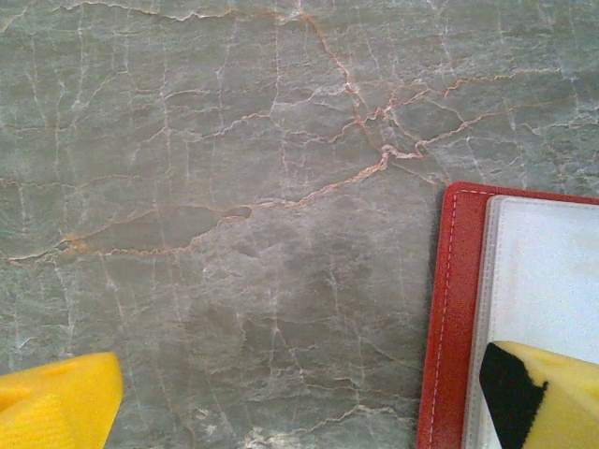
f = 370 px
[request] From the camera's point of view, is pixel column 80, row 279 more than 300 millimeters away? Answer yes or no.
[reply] no
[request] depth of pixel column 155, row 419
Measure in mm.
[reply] Maybe 132 millimeters.
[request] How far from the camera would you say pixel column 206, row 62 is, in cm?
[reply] I'd say 14.5 centimeters.
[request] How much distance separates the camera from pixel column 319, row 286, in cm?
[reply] It's roughly 13.2 centimeters from the lens.
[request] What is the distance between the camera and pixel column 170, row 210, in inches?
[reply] It's about 5.5 inches away.
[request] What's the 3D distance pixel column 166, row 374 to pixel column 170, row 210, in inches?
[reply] It comes to 2.4 inches.
